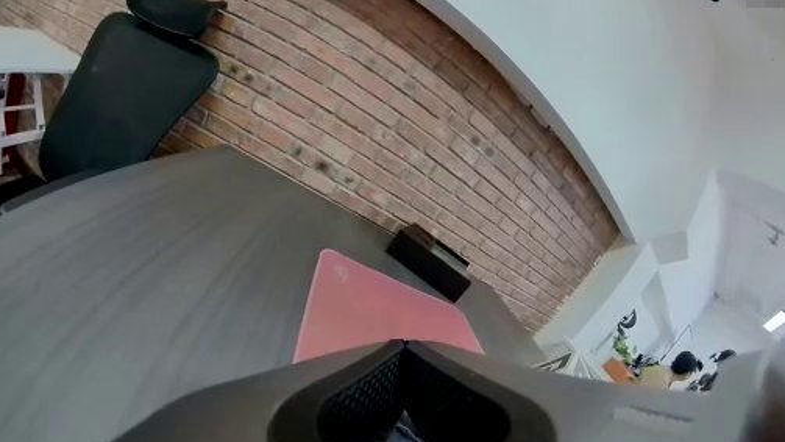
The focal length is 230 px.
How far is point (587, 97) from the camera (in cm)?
63.0
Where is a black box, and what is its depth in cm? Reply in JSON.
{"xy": [415, 249], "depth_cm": 64.0}
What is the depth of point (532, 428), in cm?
4.3
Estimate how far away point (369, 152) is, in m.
0.718
